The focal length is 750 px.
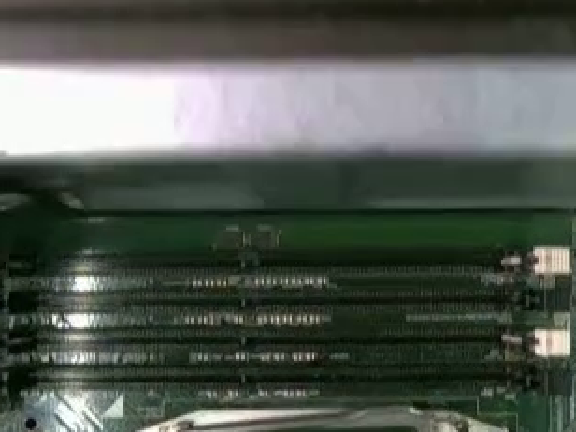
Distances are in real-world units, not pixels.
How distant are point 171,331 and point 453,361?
7.6 cm

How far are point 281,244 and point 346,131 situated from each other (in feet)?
0.487

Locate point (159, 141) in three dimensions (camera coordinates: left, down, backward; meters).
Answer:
(0.009, -0.005, -0.056)

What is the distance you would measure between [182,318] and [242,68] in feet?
0.506

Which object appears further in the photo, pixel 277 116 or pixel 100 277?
pixel 100 277

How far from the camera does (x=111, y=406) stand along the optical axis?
203 millimetres

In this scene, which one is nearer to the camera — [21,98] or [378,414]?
[21,98]

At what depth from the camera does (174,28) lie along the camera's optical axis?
0.056 m

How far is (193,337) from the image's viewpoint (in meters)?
0.202

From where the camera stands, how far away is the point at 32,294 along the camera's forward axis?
204 mm

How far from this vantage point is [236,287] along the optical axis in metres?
0.202

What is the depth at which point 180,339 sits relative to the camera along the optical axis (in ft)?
0.662

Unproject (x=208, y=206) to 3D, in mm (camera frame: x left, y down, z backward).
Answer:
(21, -2, -202)

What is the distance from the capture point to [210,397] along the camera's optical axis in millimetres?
201

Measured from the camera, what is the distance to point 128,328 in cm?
20.3

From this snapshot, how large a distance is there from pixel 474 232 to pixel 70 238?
0.360 feet

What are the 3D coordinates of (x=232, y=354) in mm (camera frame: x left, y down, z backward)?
(15, 37, -201)

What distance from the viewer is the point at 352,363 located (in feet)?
0.648

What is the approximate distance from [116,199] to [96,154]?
0.148 meters
